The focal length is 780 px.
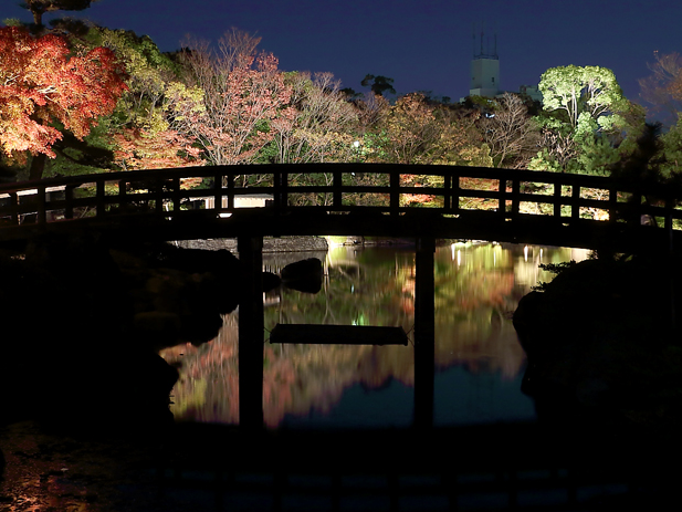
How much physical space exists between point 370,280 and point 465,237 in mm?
11547

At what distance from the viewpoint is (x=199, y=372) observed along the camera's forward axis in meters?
13.3

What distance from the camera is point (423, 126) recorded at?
113 ft

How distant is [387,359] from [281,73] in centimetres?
1751

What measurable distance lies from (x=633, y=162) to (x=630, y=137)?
354cm

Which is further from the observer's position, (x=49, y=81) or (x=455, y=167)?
(x=49, y=81)

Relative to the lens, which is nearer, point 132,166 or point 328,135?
point 132,166

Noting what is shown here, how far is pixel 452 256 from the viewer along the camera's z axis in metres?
34.1

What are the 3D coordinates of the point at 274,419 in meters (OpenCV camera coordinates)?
(-0.95, 2.35, 11.15)

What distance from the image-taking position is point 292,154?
31.0 metres

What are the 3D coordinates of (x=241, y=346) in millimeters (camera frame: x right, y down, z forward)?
(-1814, 1653, 14177)

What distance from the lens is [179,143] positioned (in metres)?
25.9

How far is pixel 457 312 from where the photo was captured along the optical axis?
19.4 meters

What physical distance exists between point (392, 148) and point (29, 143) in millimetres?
19791

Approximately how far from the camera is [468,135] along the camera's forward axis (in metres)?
36.8

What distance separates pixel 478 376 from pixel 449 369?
2.16ft

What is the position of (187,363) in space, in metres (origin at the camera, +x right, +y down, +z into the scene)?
(-2.72, 1.90, 13.77)

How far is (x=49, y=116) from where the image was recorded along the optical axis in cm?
1944

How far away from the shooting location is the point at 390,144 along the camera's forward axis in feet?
114

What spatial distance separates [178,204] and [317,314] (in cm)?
541

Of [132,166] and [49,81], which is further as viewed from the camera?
[132,166]

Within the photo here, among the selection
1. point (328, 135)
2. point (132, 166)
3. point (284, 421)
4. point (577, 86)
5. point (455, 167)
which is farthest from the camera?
point (577, 86)

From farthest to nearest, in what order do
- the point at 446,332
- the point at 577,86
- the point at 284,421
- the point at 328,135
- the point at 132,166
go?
the point at 577,86, the point at 328,135, the point at 132,166, the point at 446,332, the point at 284,421
